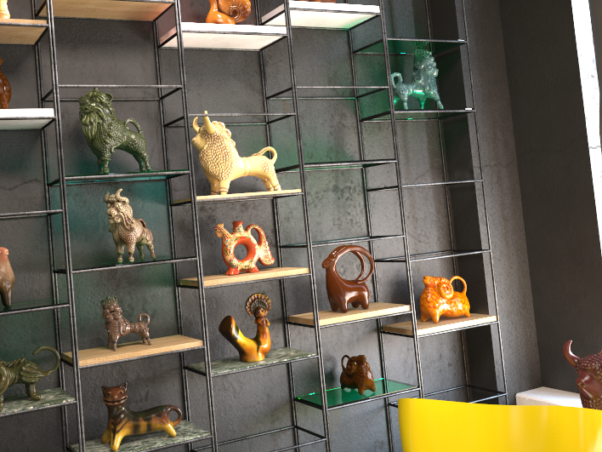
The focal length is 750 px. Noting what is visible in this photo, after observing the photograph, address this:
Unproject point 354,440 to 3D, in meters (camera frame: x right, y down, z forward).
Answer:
(0.24, 0.98, 3.54)

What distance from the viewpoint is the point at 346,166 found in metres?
3.52

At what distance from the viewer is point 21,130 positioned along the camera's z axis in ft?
9.30

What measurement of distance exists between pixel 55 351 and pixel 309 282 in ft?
3.91

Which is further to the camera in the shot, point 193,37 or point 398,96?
point 398,96

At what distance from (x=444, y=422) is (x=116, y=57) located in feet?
6.16

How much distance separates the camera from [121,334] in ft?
9.34

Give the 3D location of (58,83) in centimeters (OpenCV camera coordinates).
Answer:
(-88, -51, 265)

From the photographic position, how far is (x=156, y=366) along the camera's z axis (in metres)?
3.08

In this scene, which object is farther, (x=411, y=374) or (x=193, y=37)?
(x=411, y=374)

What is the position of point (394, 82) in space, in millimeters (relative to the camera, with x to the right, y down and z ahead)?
(464, -718, 3744)

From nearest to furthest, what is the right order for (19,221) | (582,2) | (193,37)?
(19,221), (193,37), (582,2)

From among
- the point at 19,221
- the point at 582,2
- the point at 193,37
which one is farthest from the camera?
the point at 582,2

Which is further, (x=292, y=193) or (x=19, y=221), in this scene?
(x=292, y=193)

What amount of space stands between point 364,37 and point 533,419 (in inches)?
80.6

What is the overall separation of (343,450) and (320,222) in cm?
104

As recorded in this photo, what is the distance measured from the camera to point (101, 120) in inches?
109

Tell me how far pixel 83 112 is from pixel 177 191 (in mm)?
554

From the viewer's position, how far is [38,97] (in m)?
2.86

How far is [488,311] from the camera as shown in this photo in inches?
147

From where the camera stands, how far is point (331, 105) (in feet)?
11.7

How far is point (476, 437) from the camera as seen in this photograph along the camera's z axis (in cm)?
243

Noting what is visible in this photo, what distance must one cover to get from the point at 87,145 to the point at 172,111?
1.31 feet
